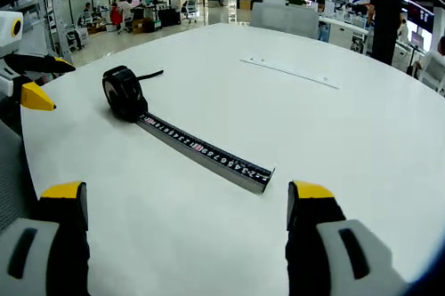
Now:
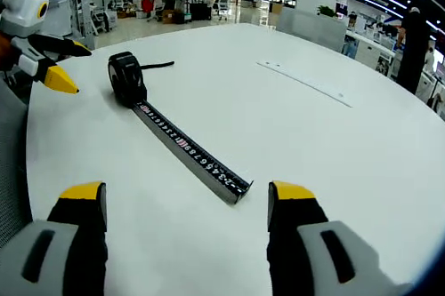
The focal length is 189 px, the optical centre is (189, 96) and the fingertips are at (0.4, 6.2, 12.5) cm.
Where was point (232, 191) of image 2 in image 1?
[258, 180]
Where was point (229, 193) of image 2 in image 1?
[255, 183]
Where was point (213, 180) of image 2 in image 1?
[237, 175]
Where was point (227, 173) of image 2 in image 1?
[249, 166]
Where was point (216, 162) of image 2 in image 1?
[236, 158]
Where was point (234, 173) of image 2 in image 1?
[255, 165]
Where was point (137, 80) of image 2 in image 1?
[137, 93]
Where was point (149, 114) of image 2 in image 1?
[156, 125]
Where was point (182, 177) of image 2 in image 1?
[201, 179]
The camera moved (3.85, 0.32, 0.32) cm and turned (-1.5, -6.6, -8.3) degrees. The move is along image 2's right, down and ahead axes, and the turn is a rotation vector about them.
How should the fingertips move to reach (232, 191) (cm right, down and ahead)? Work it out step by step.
In image 1: (258, 180)
Lens distortion: too large to triangulate
Depth ≈ 17.4 cm
Right of the camera ≈ 4.5 cm
Down from the camera ≈ 9.7 cm
Offset = (right, down, depth) − fingertips = (4.5, 9.7, 17.4) − (0.4, 6.2, 12.5) = (4.1, 3.5, 4.9) cm
Is that point where the fingertips would close? no
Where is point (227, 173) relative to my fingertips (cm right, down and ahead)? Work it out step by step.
In image 1: (249, 166)
Lens distortion: small
Corrected for the turn = (249, 166) rotated by (1.5, 6.6, 8.3) degrees = (262, 173)
Shift in x = 262 − 227 = 35 px
Pixels from centre = 262 − 189 = 73 px
Depth = (focal length × move right − pixels from centre × move ahead) ÷ shift = (189 × 3.85 − 73 × 0.32) ÷ 35 = (727.65 − 23.36) ÷ 35 = 704.29 ÷ 35 = 20.1 cm
Right of the camera ≈ 4.4 cm
Down from the camera ≈ 8.8 cm
Offset = (right, down, depth) − fingertips = (4.4, 8.8, 20.1) − (0.4, 6.2, 12.5) = (4.0, 2.6, 7.6) cm
Is that point where the fingertips would close? no
